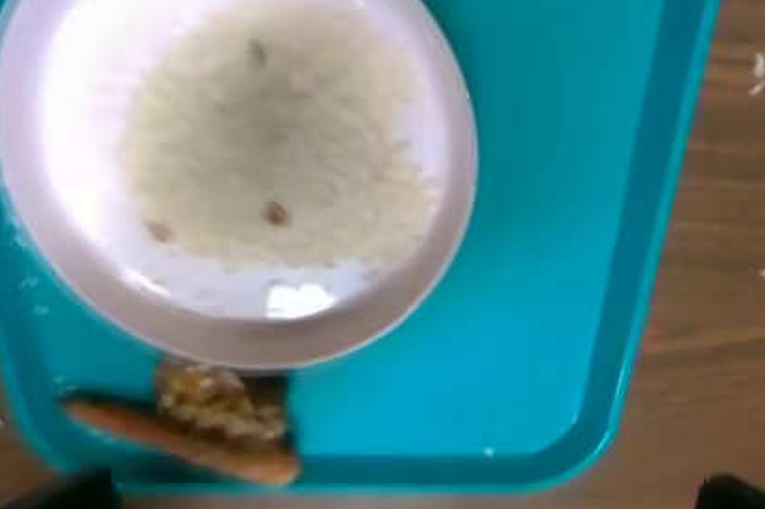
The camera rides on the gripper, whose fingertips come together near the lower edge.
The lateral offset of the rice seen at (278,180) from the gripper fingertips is 5.4 cm to the left.
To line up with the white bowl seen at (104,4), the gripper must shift left.
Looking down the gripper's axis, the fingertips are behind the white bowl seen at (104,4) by 17.3 cm.
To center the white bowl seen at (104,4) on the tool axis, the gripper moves 11.3 cm to the left and 6.8 cm up.
